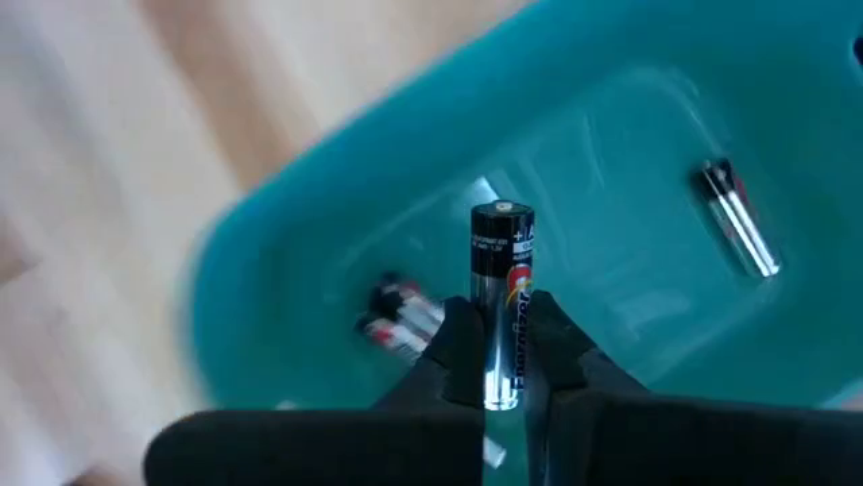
**Question:** If you sort the black battery at pixel x=502, y=250 and the silvery battery at pixel x=735, y=220 by x ascending, which is at index 0, the silvery battery at pixel x=735, y=220 or the black battery at pixel x=502, y=250?
A) the black battery
B) the silvery battery
**Answer:** A)

**Question:** By the rule that equal-sized things look smaller with distance, which of two equal-sized objects at these positions would seem smallest, the black battery at pixel x=502, y=250 or the silvery battery at pixel x=735, y=220?
A) the black battery
B) the silvery battery
**Answer:** B)

**Question:** For the silvery battery at pixel x=735, y=220 to be kept by the crop, which half of the frame should be trimmed off, left or right?
A) left
B) right
**Answer:** A)

**Question:** If the camera's far clipping plane were pulled steadily inward, which of the silvery battery at pixel x=735, y=220 or the black battery at pixel x=502, y=250 would get clipped first?
A) the silvery battery
B) the black battery
**Answer:** A)

